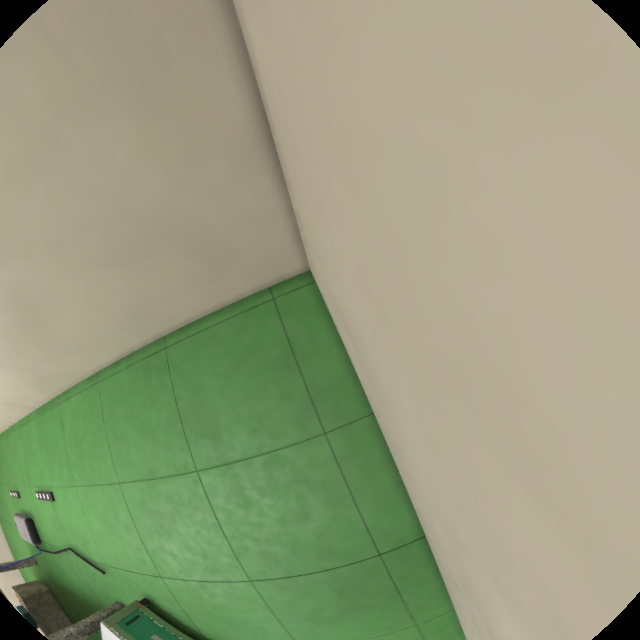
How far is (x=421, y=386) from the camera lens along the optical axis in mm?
184

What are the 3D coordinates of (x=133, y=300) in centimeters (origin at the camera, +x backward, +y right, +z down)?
(-58.6, -53.4, -5.6)

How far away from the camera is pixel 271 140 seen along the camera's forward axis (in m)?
0.376

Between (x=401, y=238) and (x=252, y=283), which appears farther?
(x=252, y=283)

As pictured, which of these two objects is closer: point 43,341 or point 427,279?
point 427,279

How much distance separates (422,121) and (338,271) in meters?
0.283

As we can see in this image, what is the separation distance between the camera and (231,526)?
0.585 m

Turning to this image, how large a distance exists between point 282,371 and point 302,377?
6.4 centimetres

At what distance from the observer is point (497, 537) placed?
0.097 meters

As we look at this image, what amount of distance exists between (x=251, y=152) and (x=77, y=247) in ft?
1.390

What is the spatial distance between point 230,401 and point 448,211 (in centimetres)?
78.1

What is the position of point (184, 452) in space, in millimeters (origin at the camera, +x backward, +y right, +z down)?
(-679, -451, 441)

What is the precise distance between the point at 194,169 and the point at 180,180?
3.4 cm

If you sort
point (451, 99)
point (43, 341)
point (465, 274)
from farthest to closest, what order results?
point (43, 341) > point (465, 274) > point (451, 99)

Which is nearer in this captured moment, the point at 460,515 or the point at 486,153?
the point at 486,153

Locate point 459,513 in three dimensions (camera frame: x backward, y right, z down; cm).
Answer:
(-17.2, 13.8, 19.2)

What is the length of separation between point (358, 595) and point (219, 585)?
19.36 inches

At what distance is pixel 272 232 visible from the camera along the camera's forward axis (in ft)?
2.003

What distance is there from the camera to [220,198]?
1.480 feet

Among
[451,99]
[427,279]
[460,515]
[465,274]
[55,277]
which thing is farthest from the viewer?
[55,277]

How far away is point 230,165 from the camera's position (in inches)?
15.42

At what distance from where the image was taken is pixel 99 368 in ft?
2.620

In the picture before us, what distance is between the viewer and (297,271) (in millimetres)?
822
